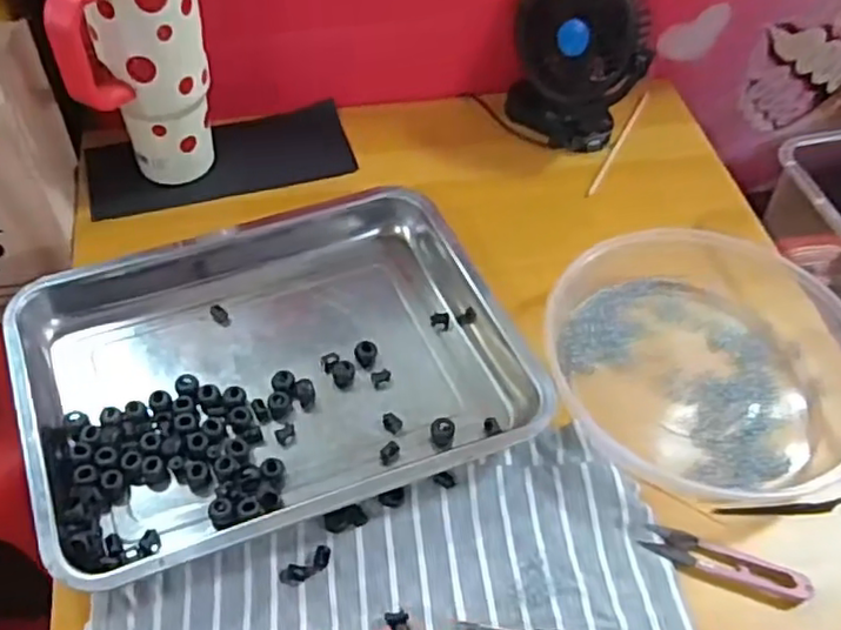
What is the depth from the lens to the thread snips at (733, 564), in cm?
47.5
